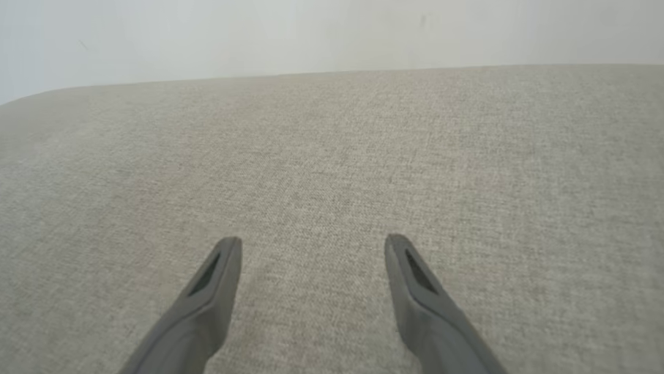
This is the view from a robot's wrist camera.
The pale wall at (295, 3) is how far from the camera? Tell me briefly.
476 millimetres or so.
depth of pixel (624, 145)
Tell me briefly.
Pixel (624, 145) sits about 149 millimetres away.
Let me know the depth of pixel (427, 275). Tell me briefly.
Approximately 91 millimetres.
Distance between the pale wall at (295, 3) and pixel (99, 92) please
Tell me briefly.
Looks like 262 millimetres.
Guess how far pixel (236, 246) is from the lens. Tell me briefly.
105 millimetres or so.
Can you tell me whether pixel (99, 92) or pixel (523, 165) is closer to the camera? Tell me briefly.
Pixel (523, 165), by the look of it.
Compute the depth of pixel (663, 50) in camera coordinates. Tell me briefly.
It's 380 millimetres away.
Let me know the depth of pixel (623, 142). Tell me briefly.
Its depth is about 151 millimetres.
